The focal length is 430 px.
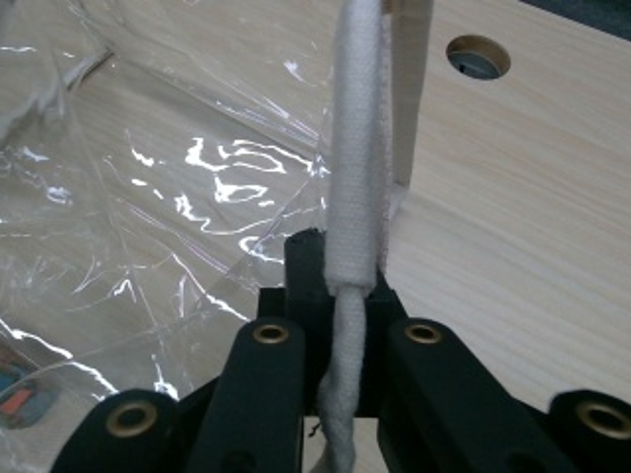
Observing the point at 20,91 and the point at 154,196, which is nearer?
the point at 154,196

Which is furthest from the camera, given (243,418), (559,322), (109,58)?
(109,58)

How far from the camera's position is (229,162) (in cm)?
27.7

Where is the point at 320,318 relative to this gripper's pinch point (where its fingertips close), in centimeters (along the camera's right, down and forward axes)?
(0.0, 0.9, -3.1)

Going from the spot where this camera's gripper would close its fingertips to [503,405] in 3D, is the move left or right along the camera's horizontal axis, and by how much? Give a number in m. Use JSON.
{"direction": "right", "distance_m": 0.024}

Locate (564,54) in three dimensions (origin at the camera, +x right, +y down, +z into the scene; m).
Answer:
(0.197, -0.145, 0.353)

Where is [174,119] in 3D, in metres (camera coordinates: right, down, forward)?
(-0.098, -0.081, 0.290)

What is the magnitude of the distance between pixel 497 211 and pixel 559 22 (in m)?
0.205

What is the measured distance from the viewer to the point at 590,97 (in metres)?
0.333

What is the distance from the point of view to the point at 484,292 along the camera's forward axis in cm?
25.3

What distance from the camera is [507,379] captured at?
0.232m

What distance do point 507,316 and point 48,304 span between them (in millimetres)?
256

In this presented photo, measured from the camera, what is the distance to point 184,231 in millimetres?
253

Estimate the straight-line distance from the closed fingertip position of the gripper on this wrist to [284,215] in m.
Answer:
0.153

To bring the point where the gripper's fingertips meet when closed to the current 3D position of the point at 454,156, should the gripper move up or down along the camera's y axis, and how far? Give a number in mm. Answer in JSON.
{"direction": "up", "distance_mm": 60}

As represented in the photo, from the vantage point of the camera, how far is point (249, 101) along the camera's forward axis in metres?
0.302

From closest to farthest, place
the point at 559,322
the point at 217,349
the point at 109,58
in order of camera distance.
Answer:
1. the point at 217,349
2. the point at 559,322
3. the point at 109,58

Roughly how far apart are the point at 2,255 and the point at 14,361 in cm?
6.8

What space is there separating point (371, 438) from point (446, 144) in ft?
0.639

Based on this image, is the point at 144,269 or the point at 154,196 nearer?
the point at 144,269

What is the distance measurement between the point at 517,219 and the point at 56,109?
316 mm

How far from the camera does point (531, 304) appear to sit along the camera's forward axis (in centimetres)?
25.3

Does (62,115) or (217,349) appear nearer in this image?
(217,349)

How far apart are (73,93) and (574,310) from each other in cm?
35.1

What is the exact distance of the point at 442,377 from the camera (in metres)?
0.064

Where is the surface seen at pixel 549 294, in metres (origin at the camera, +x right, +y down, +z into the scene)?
(0.134, 0.034, 0.256)

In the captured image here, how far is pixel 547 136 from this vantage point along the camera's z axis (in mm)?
311
